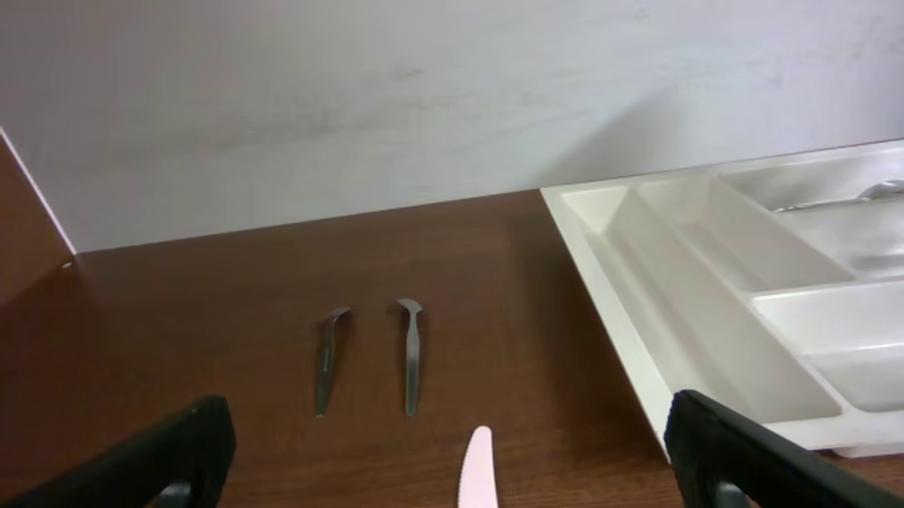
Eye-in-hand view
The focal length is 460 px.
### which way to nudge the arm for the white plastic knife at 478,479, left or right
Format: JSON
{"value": "right"}

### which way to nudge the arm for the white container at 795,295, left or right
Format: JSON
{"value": "right"}

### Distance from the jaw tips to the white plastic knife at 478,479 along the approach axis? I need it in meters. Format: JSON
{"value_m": 0.111}

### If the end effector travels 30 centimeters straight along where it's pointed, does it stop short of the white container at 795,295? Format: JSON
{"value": false}

